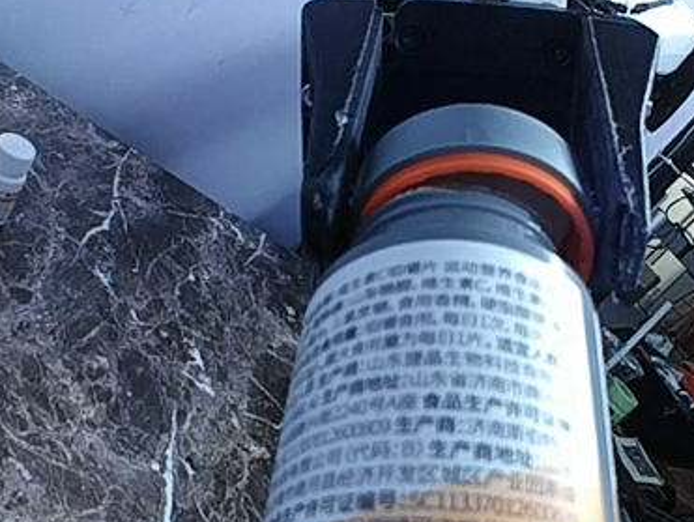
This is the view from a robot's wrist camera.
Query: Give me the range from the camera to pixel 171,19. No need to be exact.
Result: about 0.64 meters
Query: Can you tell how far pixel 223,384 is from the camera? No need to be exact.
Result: about 0.45 meters
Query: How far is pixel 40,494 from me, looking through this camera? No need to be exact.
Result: about 0.28 meters
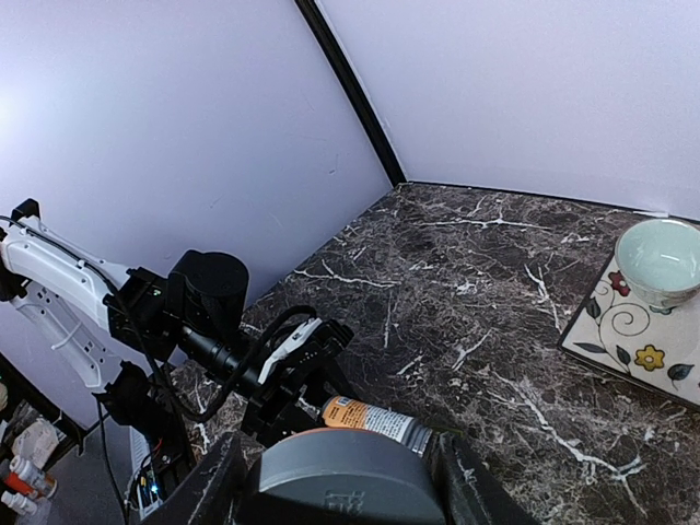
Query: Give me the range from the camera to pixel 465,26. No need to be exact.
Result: about 0.51 meters
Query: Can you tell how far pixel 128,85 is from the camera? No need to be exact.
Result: about 0.60 meters
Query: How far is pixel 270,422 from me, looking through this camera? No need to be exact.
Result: about 0.31 meters
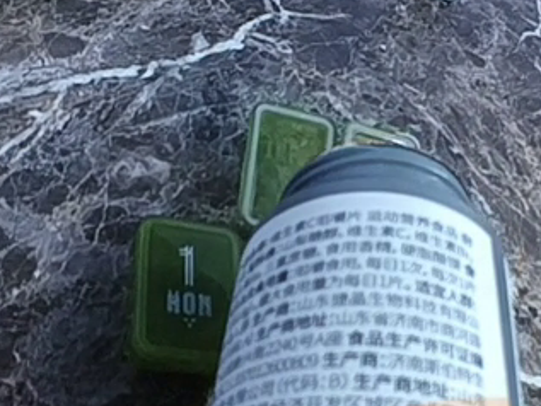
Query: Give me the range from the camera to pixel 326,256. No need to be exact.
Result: about 0.09 meters
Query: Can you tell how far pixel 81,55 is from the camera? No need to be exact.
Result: about 0.21 meters
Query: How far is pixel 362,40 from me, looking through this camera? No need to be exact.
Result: about 0.30 meters
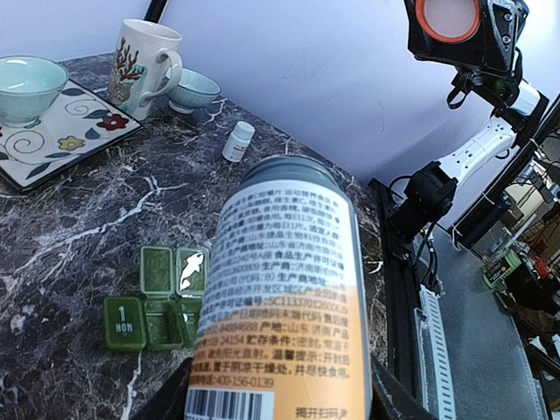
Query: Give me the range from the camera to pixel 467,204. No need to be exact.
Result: about 0.71 meters
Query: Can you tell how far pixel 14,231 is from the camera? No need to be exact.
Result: about 0.20 meters
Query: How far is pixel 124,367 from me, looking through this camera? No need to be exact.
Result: about 0.18 meters
